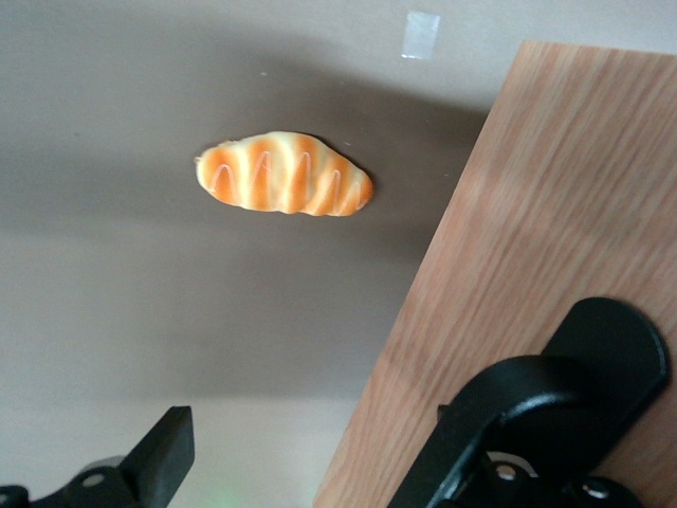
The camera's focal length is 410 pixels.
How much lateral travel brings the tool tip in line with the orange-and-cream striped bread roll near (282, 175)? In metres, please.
left by 0.029

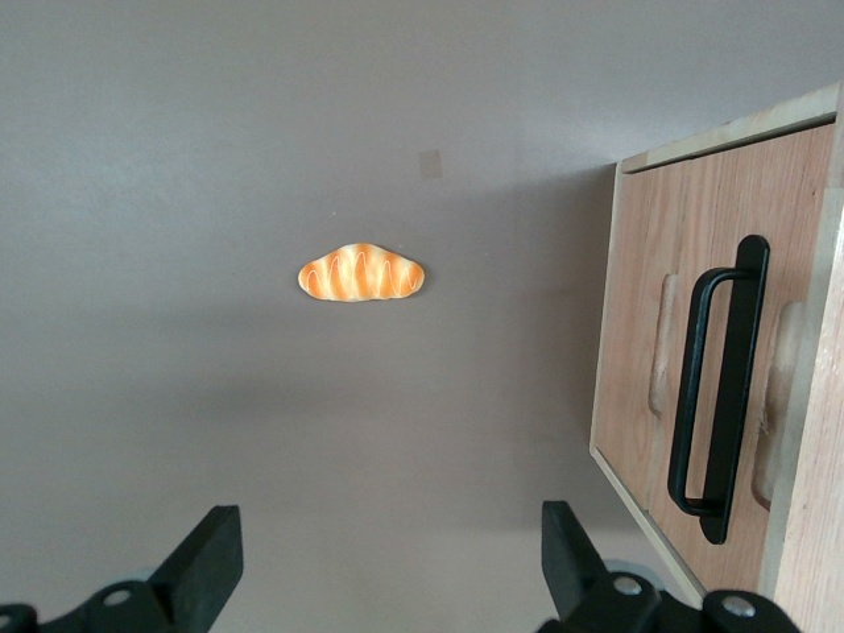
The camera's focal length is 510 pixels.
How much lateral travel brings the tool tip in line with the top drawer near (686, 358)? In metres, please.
right by 0.185

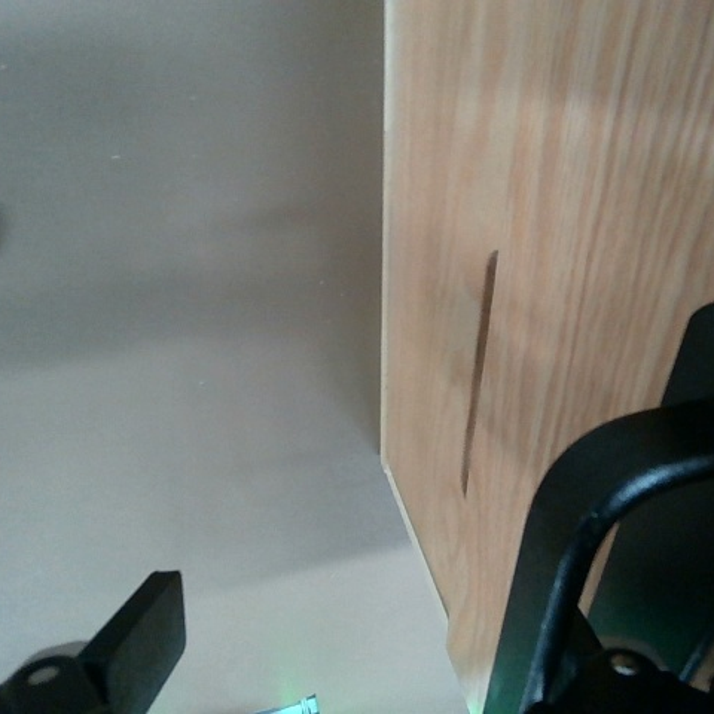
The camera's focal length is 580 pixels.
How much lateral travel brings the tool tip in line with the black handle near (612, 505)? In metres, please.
right by 0.051

